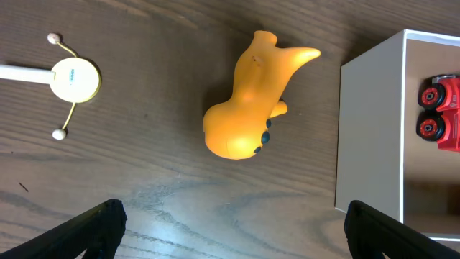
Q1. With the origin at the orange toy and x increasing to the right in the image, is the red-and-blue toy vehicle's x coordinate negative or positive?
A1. positive

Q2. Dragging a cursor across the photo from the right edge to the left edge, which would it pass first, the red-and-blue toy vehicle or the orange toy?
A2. the red-and-blue toy vehicle

